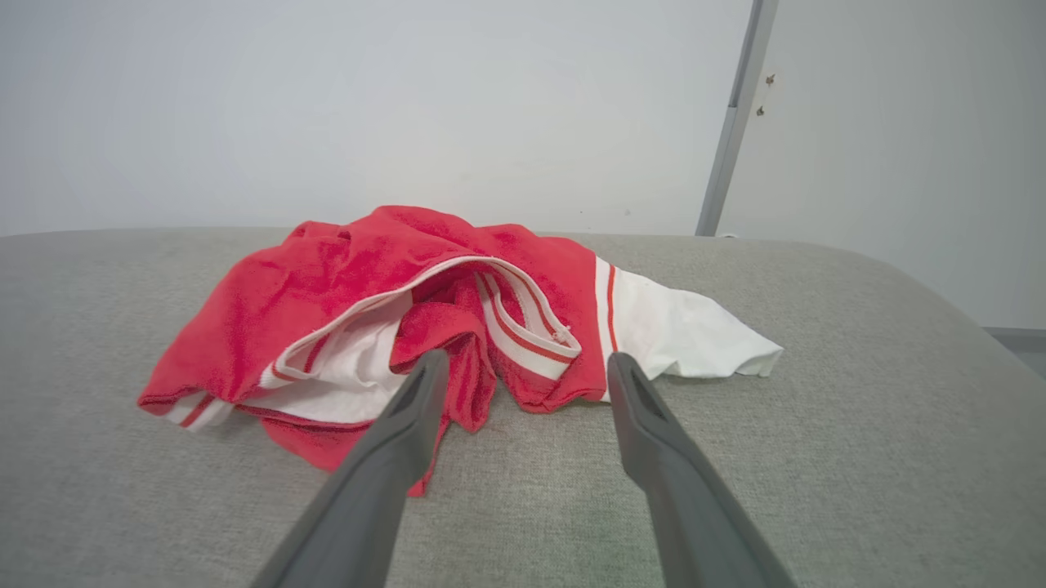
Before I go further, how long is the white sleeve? Around 89 mm
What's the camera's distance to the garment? Around 166 mm
